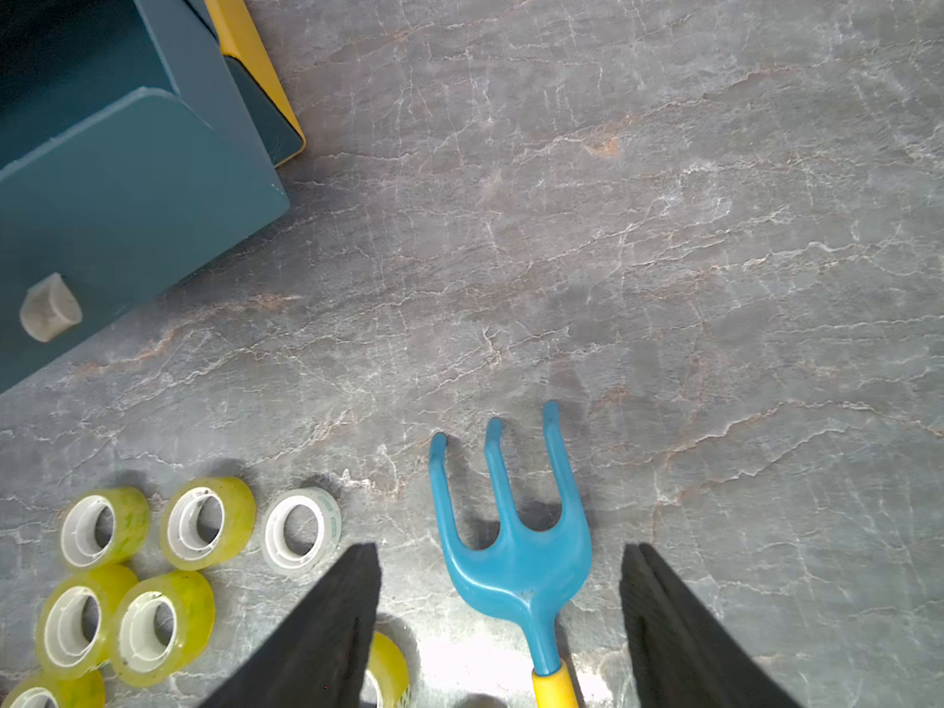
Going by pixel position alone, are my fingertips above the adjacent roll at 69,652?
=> yes
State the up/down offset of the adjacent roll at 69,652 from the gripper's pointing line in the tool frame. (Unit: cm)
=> down: 15.1
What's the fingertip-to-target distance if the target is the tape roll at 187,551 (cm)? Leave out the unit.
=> 22.0
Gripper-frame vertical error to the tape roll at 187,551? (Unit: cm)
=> down: 10.7
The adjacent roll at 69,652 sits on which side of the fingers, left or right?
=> left
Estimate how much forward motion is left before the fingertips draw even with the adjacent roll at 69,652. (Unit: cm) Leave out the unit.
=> 6.0
